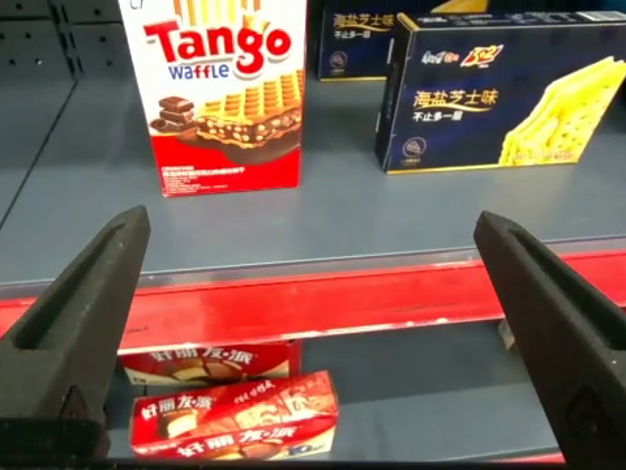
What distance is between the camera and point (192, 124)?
266 millimetres

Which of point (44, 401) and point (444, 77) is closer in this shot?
point (44, 401)

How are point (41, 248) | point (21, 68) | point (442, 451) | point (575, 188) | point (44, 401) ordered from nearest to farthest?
point (44, 401), point (41, 248), point (575, 188), point (21, 68), point (442, 451)

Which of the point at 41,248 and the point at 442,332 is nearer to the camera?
the point at 41,248

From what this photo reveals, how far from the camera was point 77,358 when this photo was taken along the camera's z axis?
8.0cm

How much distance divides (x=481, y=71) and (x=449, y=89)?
0.90 inches

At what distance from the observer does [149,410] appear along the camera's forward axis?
1.629 feet

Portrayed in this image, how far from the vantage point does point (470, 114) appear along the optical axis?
319mm

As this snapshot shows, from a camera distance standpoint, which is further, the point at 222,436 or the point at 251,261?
the point at 222,436

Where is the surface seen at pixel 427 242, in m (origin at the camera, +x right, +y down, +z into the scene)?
(0.074, 0.004, 0.288)

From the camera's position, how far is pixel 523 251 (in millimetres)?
109

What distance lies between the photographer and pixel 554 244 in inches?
11.57

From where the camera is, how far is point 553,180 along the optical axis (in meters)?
0.346

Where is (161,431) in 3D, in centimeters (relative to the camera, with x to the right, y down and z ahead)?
(-17.4, 22.4, 48.5)

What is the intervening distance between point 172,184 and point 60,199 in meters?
0.082

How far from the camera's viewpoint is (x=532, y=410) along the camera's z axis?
0.642 metres

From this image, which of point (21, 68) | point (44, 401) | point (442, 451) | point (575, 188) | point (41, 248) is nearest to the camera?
point (44, 401)

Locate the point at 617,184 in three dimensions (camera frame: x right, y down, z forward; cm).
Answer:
(23.2, -3.9, 34.6)

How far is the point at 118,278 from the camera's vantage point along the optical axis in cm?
10.1

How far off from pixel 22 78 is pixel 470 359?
70.0 cm

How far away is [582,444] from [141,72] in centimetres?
24.8

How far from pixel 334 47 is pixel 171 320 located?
0.322 meters

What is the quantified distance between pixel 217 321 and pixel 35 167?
0.644 ft
